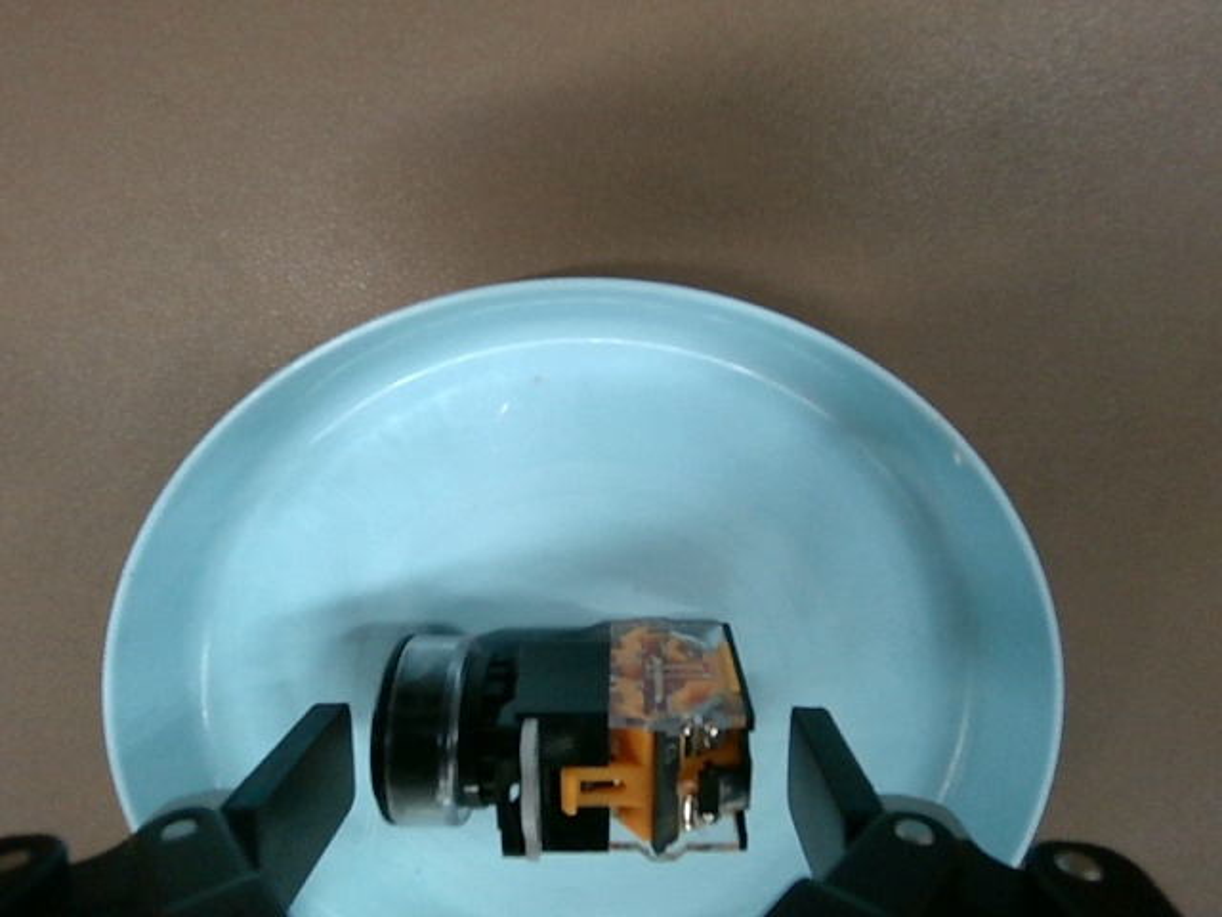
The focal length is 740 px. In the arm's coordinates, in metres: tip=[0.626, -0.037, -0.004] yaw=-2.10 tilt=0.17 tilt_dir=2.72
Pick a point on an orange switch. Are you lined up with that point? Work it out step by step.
Orange switch: at (573, 736)
Going straight down, the gripper lands at: (570, 746)
Error right in the image ≈ 0.003 m
Error up in the image ≈ 0.025 m
Image right, in the arm's axes = (cos(yaw), sin(yaw)) = (cos(-2.10), sin(-2.10)) = (-0.505, -0.863)
Image up, in the arm's axes = (-sin(yaw), cos(yaw)) = (0.863, -0.505)
Move = error right × image right + error up × image up = 0.003 × (-0.505, -0.863) + 0.025 × (0.863, -0.505) = (0.020, -0.015) m
Target = tip + move = (0.626, -0.037) + (0.020, -0.015) = (0.646, -0.052) m
Length of the move = √(0.020² + (-0.015)²) = 0.025 m
Lined up (within 0.02 m)? 0.025 ≥ 0.02, so no
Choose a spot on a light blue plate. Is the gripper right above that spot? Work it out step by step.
Light blue plate: at (573, 419)
Going straight down, the gripper lands at: (570, 746)
Error right in the image ≈ 0.004 m
Error up in the image ≈ 0.075 m
Image right, in the arm's axes = (cos(yaw), sin(yaw)) = (cos(-2.10), sin(-2.10)) = (-0.505, -0.863)
Image up, in the arm's axes = (-sin(yaw), cos(yaw)) = (0.863, -0.505)
Move = error right × image right + error up × image up = 0.004 × (-0.505, -0.863) + 0.075 × (0.863, -0.505) = (0.063, -0.041) m
Target = tip + move = (0.626, -0.037) + (0.063, -0.041) = (0.689, -0.078) m
Length of the move = √(0.063² + (-0.041)²) = 0.075 m
Lined up (within 0.02 m)? 0.075 ≥ 0.02, so no
